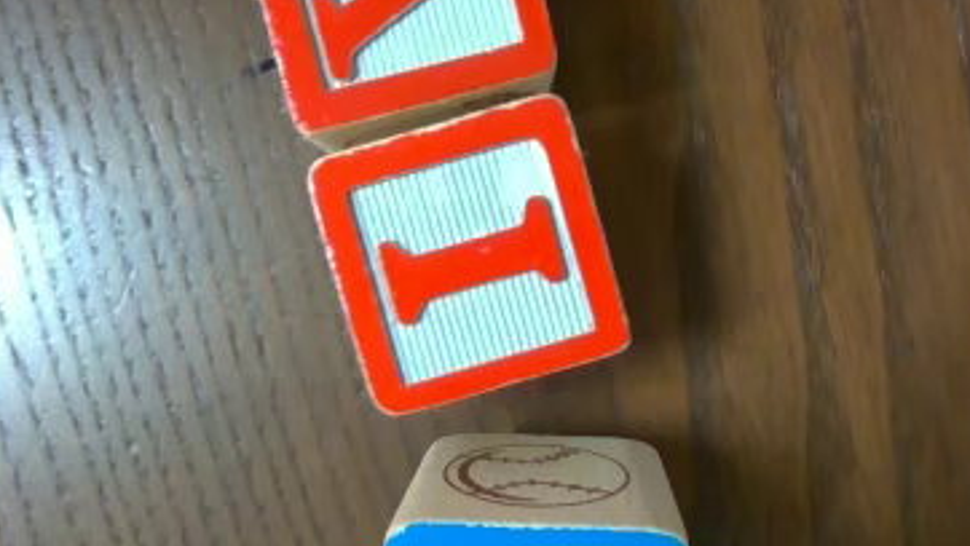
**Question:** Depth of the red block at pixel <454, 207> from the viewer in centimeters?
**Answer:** 9.0 centimeters

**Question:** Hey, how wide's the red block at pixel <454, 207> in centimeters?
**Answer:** 2.8 centimeters

